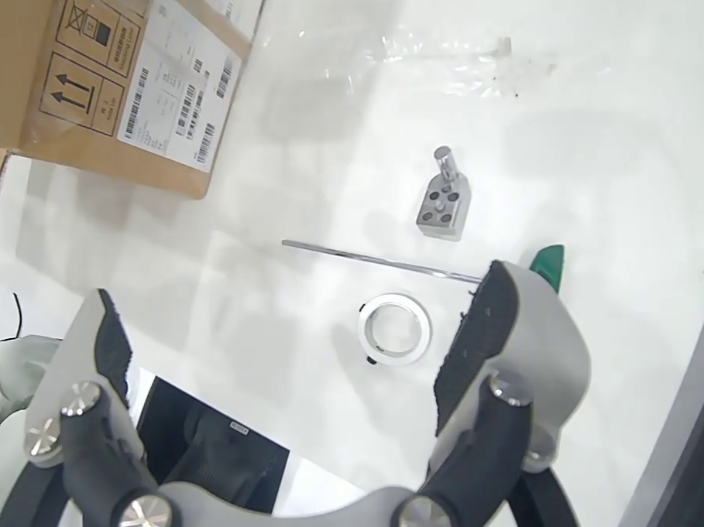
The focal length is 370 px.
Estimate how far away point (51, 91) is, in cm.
19.3
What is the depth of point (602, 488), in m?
0.202
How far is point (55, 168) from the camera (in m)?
0.438
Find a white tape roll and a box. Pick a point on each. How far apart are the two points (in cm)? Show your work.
White tape roll: pixel (372, 309), depth ≈ 26.4 cm
Box: pixel (32, 17), depth ≈ 17.0 cm
Gap across the image ≈ 23.8 cm
Depth gap = 26.4 - 17.0 = 9.4 cm
Straight-line distance = √(gap across the image² + depth gap²) = √(23.8² + 9.4²) = 25.6 cm
